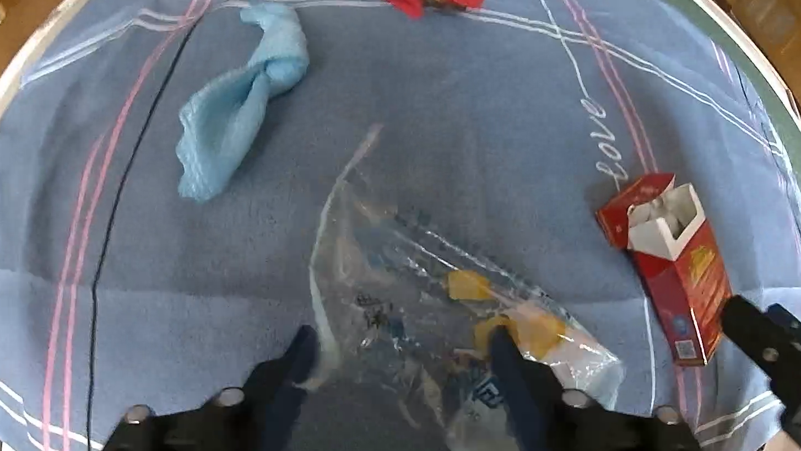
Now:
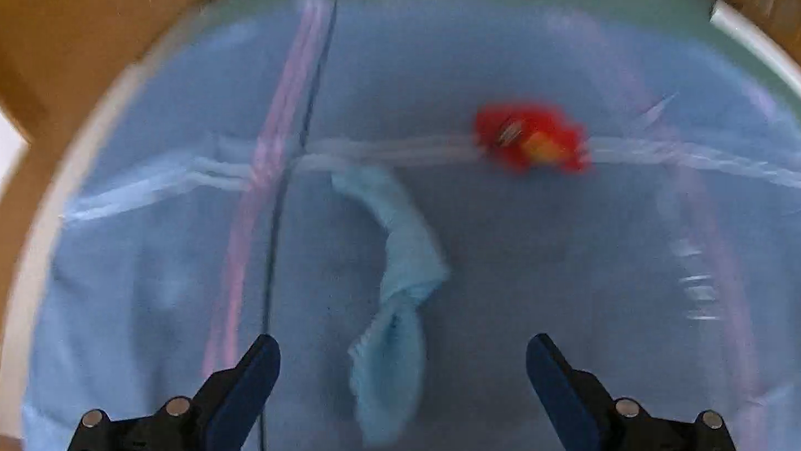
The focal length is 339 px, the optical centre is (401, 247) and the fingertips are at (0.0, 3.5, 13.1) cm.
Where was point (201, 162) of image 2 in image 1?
[143, 13]
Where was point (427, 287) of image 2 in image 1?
[282, 67]
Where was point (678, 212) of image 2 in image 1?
[583, 79]
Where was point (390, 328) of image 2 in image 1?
[241, 94]
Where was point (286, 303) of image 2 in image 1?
[170, 99]
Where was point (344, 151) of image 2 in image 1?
out of view
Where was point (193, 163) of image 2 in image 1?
[136, 14]
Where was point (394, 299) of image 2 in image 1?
[253, 73]
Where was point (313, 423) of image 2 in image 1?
[157, 195]
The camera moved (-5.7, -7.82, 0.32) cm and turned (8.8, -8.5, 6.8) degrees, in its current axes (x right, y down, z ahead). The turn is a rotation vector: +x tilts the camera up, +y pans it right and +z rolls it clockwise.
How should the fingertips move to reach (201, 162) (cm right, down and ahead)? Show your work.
Match in image 1: (143, 13)
Lens distortion: too large to triangulate
Depth ≈ 23.1 cm
Right of the camera ≈ -16.0 cm
Down from the camera ≈ -6.8 cm
From the fingertips = (right, down, depth) − fingertips = (-16.0, -6.8, 23.1) − (0.0, 3.5, 13.1) = (-16.0, -10.3, 10.0) cm
Would the fingertips close on that exact spot? no
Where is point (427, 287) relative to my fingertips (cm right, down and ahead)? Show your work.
Match in image 1: (282, 67)
Lens distortion: too large to triangulate
Depth ≈ 17.0 cm
Right of the camera = (x − centre x) × depth / focal length = (427 − 401) × 17.0 / 339 = 1.3 cm
Down from the camera = (y − centre y) × depth / focal length = (287 − 247) × 17.0 / 339 = 2.0 cm
From the fingertips = (right, down, depth) − fingertips = (1.3, 2.0, 17.0) − (0.0, 3.5, 13.1) = (1.3, -1.5, 3.9) cm
Would the fingertips close on that exact spot? no
